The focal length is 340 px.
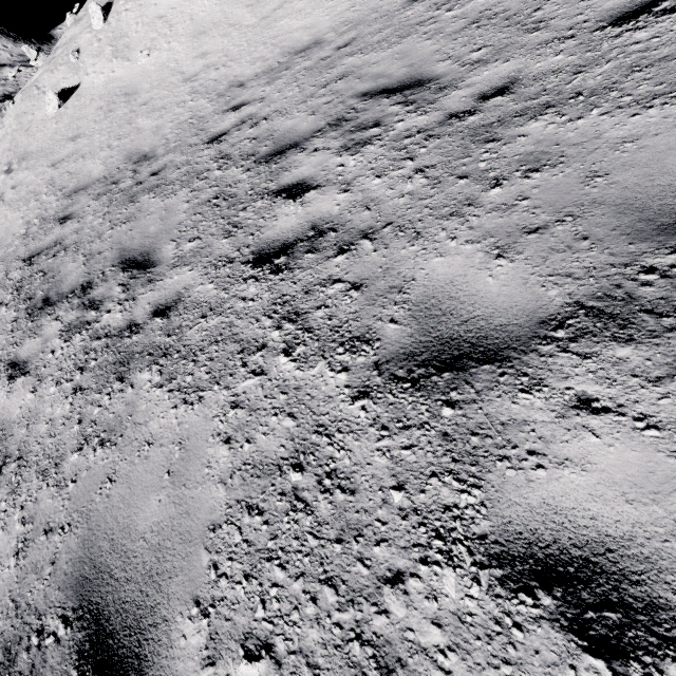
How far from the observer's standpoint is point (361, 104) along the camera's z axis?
449 centimetres

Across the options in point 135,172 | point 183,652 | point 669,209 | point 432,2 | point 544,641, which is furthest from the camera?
point 135,172

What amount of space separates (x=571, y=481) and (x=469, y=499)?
1.42 ft

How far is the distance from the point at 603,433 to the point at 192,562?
2.26 meters

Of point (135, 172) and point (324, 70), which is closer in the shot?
point (324, 70)

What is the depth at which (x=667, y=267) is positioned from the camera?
5.73ft

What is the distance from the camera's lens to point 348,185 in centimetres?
360

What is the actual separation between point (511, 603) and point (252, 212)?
4.16 metres

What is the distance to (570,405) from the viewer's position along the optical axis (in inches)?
63.3

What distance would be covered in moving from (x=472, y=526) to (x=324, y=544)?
2.44ft

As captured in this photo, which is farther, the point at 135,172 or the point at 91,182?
the point at 91,182

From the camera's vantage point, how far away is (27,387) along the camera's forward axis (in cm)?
393

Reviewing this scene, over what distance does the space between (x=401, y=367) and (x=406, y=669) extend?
139cm

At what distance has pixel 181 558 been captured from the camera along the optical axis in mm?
2018

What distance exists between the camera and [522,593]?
4.39 feet

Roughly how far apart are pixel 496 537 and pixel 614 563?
0.40m

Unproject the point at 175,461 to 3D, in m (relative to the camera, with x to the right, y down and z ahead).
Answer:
(-1.18, 0.90, 2.46)

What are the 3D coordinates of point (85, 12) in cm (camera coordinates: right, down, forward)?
(-1048, -1350, 1400)

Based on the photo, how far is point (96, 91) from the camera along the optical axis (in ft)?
34.4

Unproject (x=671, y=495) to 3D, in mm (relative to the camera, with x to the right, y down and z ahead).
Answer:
(1282, 607, 1300)

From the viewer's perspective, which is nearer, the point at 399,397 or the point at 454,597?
the point at 454,597

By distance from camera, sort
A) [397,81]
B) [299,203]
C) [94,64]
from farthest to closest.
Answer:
[94,64] → [397,81] → [299,203]

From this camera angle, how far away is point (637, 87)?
8.57ft
